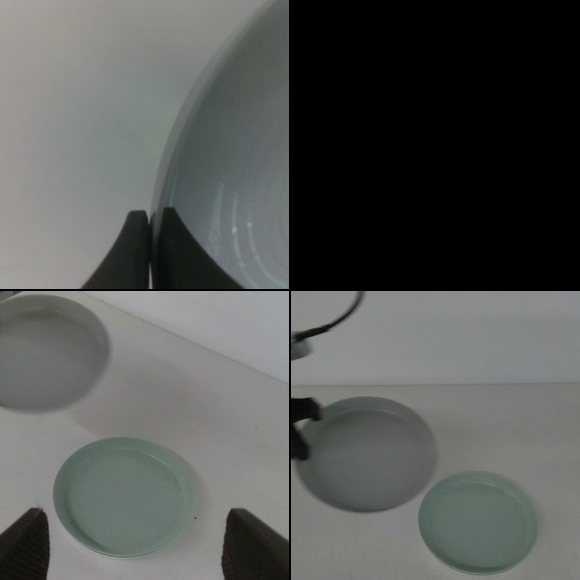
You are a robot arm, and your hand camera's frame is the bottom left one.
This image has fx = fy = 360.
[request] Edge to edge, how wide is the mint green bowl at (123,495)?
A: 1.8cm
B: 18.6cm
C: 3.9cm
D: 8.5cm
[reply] B: 18.6cm
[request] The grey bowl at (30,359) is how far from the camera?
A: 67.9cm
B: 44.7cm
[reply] B: 44.7cm
